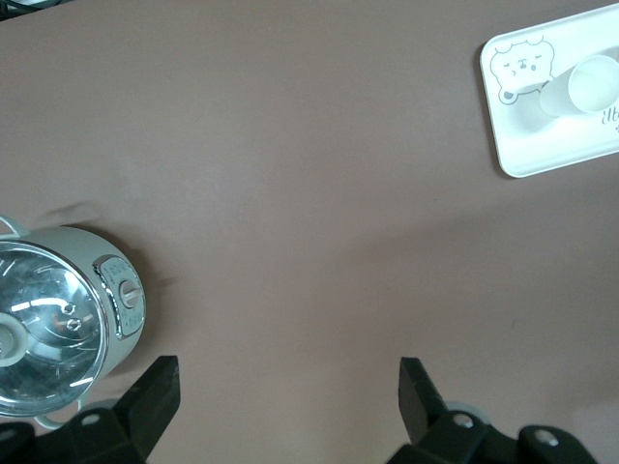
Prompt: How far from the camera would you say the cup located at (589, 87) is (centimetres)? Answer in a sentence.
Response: The depth of the cup located at (589, 87) is 53.1 centimetres.

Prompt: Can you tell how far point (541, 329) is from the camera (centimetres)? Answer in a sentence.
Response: Along the camera's viewing axis, point (541, 329) is 64.4 centimetres out.

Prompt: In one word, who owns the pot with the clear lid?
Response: Unknown

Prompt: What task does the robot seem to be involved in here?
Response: It seems to be handling kitchen items on a table, though the exact task isn't clear.

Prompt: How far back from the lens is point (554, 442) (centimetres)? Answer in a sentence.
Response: Along the camera's viewing axis, point (554, 442) is 9.5 centimetres out.

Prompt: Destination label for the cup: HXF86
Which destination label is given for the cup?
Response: HXF86

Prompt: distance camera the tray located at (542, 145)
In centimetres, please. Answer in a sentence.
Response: The tray located at (542, 145) has a depth from the camera of 59.9 centimetres.

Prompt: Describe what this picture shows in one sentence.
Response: A black gripper is over a plain brownish surface with a pale electric pot with a clear lid on the left and a white tray holding a white cup at the upper right.

